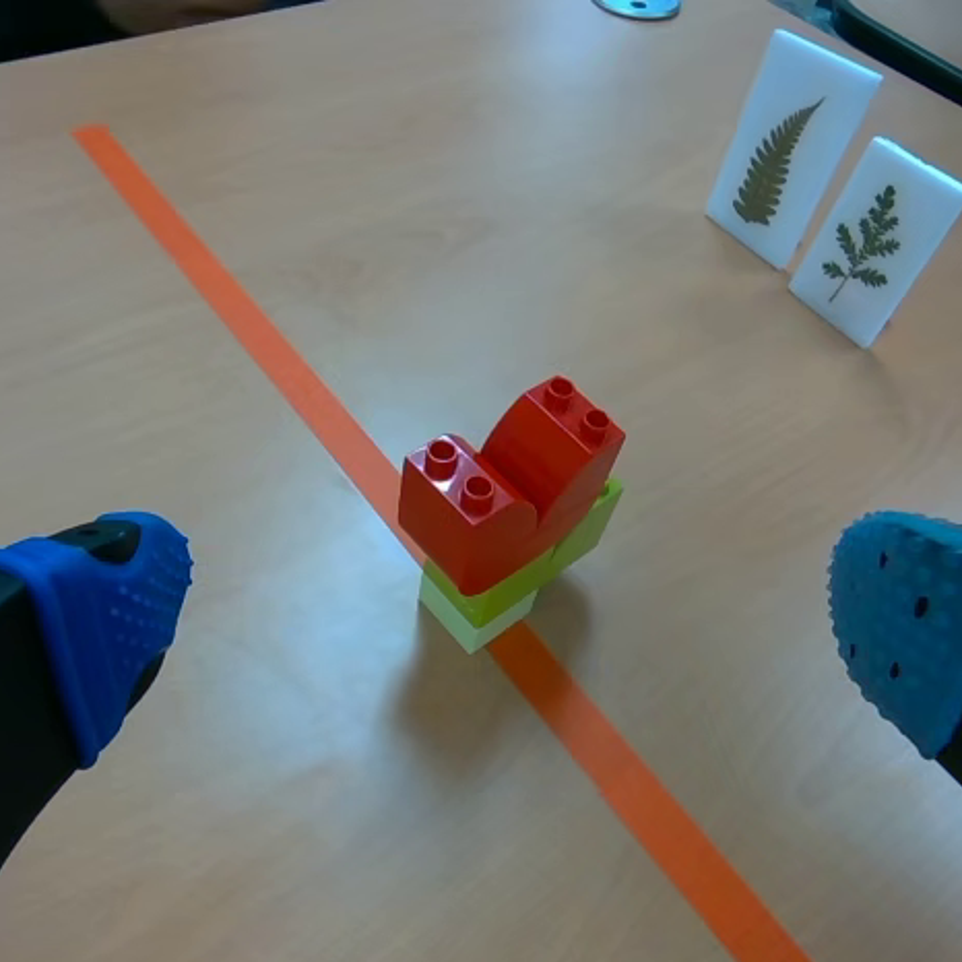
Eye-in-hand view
How wide must the gripper open to fit around the fern frond card located at (808, 98), in inches? Just the number.
Answer: 2.2
